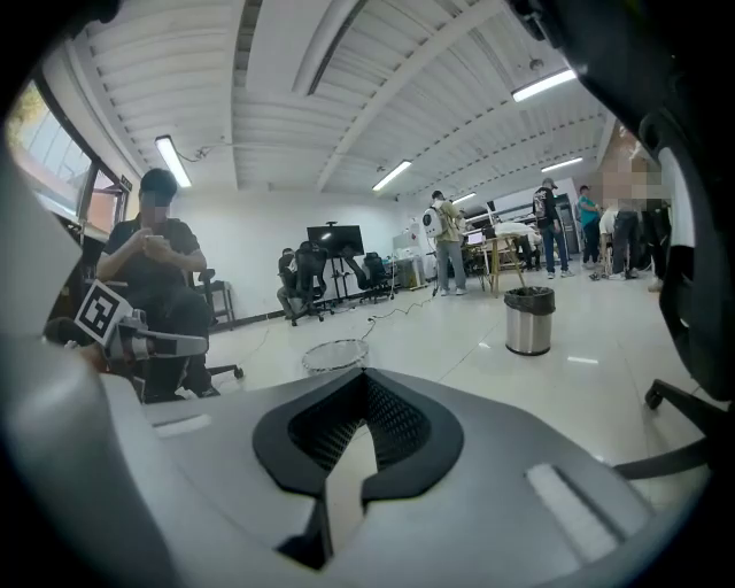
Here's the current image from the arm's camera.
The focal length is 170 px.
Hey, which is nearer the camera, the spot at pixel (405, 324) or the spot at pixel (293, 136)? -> the spot at pixel (405, 324)
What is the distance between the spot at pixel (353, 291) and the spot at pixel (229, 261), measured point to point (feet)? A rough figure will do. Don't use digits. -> nine feet
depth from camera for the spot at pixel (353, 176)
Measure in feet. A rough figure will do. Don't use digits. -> twelve feet
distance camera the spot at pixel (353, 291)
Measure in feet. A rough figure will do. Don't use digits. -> thirteen feet
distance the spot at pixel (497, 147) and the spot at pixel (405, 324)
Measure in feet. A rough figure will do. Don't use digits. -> fourteen feet
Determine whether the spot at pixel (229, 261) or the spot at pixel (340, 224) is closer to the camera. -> the spot at pixel (229, 261)
